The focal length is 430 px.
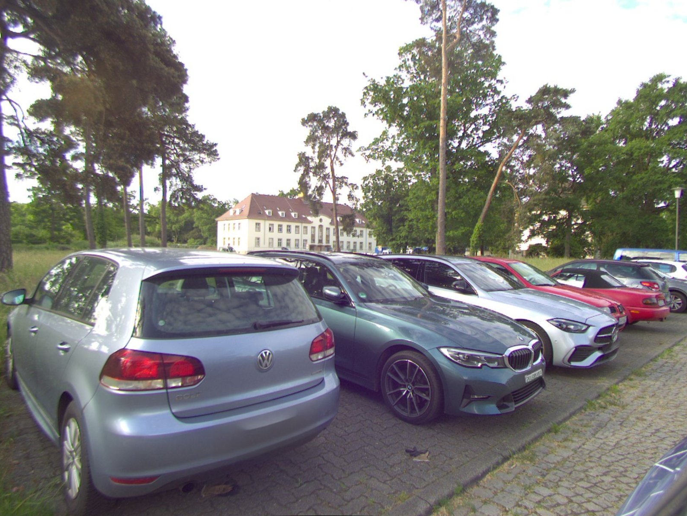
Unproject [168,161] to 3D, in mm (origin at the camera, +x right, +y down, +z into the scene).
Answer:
(-20039, -10598, 47908)

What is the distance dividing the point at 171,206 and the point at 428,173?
1228 inches

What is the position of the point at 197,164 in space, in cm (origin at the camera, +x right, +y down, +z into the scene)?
(-1692, -1048, 4865)

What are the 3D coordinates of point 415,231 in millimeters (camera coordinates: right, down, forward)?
(12864, -4504, 76757)

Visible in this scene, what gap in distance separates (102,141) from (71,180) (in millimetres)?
1040

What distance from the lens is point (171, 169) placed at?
48.5 m

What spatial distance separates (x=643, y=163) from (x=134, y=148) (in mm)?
76257

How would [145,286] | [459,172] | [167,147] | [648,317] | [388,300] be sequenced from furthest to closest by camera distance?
1. [459,172]
2. [648,317]
3. [167,147]
4. [388,300]
5. [145,286]

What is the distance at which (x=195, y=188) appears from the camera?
47.2m

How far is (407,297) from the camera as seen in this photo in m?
4.74

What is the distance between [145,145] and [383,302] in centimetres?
558

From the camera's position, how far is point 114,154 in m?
7.15

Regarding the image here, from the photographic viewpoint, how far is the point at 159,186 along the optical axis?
4263cm

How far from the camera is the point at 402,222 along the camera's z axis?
256 feet

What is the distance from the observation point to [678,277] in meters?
13.0

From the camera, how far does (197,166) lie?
48.5m

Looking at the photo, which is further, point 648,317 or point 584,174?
point 584,174

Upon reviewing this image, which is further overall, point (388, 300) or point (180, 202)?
point (180, 202)

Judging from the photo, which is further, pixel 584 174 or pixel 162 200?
pixel 584 174

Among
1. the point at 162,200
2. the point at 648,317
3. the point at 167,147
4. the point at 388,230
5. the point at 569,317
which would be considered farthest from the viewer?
the point at 388,230

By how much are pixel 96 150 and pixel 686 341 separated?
11.1 metres

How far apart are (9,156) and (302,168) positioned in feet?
170

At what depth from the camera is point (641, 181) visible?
198ft
